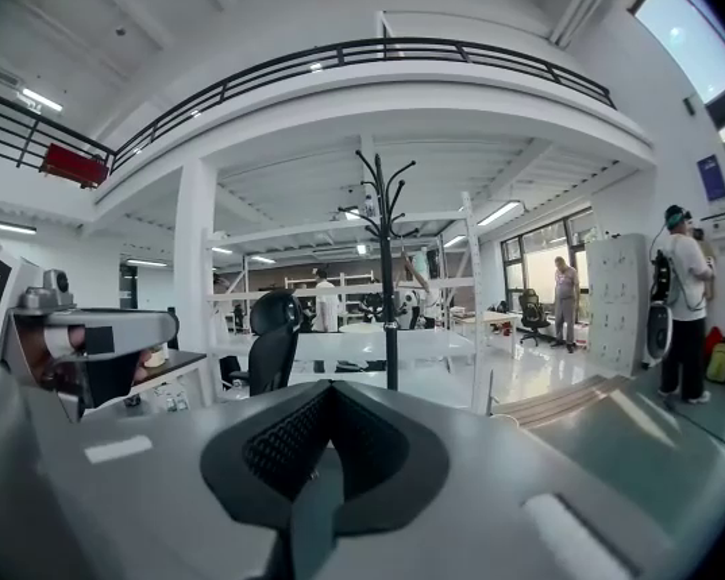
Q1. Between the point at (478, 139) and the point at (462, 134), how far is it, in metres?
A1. About 0.228 metres.

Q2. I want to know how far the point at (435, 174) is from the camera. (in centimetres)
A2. About 248.6 centimetres.

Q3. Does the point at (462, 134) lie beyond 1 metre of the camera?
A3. Yes.

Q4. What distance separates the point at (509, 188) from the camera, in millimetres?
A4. About 2725 millimetres.

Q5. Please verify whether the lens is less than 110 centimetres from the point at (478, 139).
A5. No.

